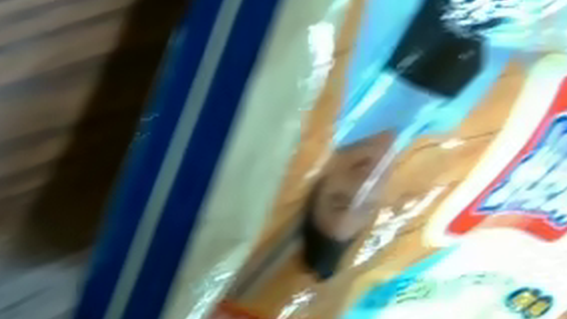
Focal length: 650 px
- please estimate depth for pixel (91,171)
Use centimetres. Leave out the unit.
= 12.0
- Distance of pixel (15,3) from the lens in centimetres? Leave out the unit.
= 9.9
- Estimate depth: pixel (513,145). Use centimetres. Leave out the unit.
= 13.5
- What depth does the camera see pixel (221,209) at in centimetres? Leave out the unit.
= 10.1
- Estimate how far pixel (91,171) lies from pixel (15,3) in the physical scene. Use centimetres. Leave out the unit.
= 3.4
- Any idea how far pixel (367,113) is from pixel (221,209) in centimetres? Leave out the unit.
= 3.0
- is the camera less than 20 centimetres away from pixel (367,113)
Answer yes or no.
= Yes
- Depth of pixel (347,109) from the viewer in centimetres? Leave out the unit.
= 10.8
